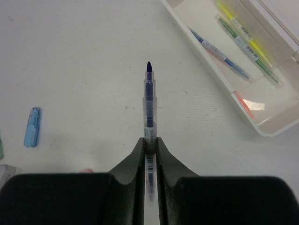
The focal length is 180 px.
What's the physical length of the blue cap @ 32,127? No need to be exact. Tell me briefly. The length of the blue cap @ 32,127 is about 0.08 metres.
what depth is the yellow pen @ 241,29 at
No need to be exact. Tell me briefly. The yellow pen @ 241,29 is at a depth of 0.29 metres.
